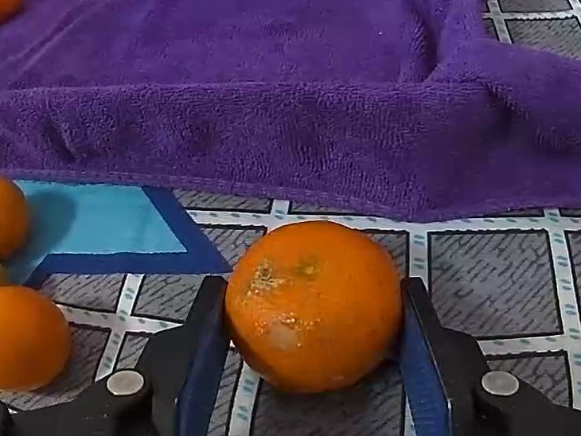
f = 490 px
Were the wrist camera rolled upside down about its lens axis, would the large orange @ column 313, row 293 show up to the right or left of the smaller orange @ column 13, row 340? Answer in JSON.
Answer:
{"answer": "left"}
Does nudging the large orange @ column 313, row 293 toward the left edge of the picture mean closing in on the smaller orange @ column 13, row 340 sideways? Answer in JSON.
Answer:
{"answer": "yes"}
